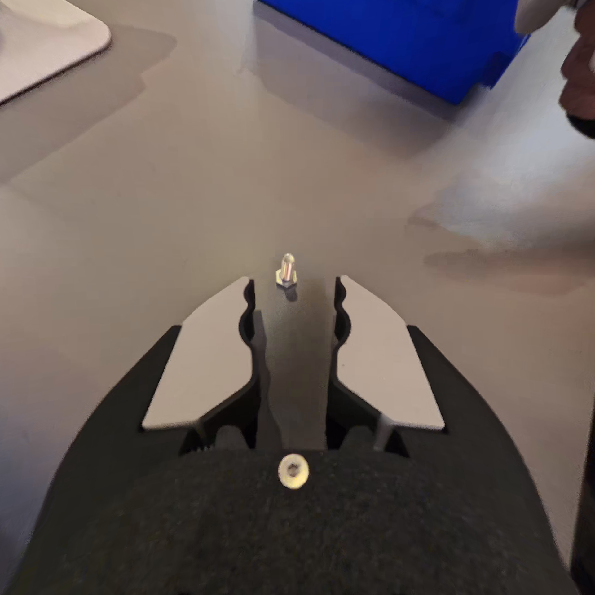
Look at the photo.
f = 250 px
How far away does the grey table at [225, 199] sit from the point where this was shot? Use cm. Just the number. 19.1
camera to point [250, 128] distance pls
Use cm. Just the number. 21.8
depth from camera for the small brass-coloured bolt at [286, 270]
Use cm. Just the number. 16.1
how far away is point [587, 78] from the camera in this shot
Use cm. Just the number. 15.2
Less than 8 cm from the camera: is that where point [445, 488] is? yes
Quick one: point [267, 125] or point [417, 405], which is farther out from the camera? point [267, 125]
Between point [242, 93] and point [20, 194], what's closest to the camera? point [20, 194]
